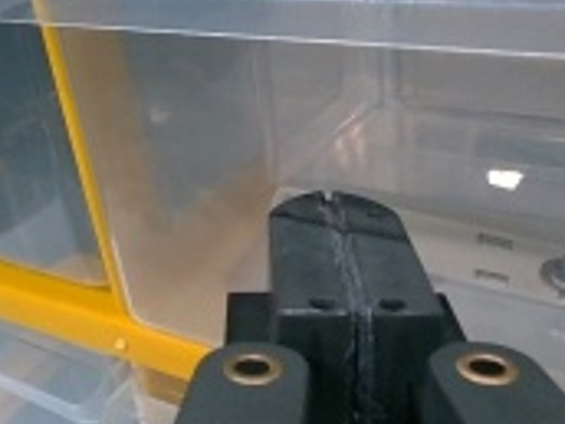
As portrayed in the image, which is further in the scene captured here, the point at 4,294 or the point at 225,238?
the point at 4,294

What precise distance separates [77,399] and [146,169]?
0.222 ft

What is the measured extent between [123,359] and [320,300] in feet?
0.291

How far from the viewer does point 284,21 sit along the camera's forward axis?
84 mm

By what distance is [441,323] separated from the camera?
0.084 meters

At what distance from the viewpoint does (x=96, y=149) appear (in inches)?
5.06

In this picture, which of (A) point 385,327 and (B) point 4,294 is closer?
(A) point 385,327

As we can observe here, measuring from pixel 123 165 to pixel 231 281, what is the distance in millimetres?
34

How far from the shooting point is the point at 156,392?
0.161 metres

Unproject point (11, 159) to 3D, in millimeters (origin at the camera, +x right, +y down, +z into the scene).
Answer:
(-61, -12, 159)

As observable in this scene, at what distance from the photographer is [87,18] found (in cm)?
11.2

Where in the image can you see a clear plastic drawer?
(494,129)

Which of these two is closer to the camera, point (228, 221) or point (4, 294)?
point (228, 221)

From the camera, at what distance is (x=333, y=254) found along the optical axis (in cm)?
9.8

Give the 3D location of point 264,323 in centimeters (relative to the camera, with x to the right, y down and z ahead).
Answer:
(-0.2, 1.4, 9.2)

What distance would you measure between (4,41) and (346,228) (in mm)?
81

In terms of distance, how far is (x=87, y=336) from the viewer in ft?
0.540

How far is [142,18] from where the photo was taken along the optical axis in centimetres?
10.0
